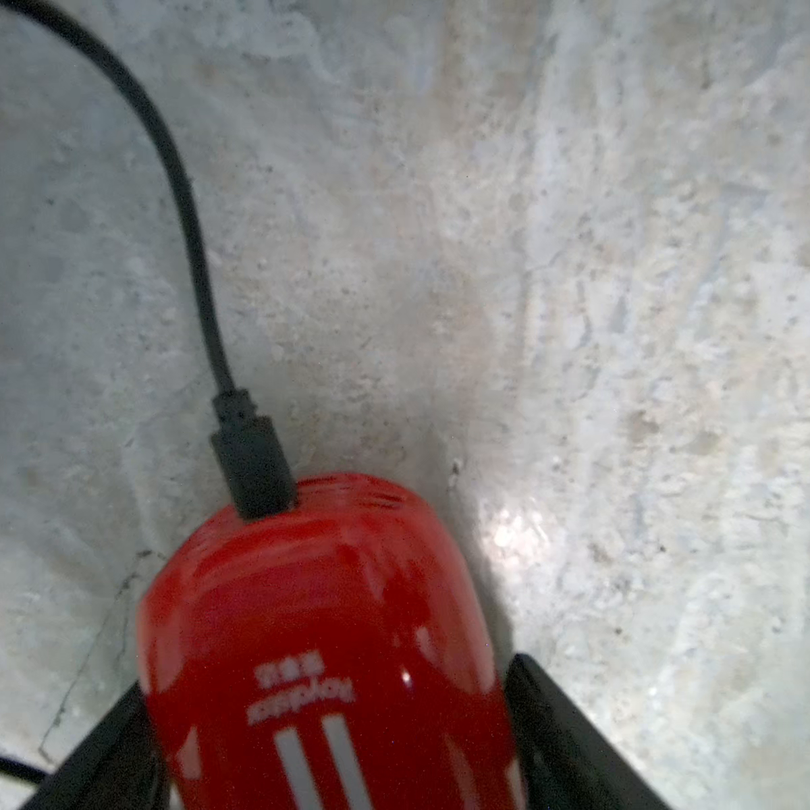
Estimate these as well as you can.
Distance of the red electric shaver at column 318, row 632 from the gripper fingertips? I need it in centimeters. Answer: about 4.0cm
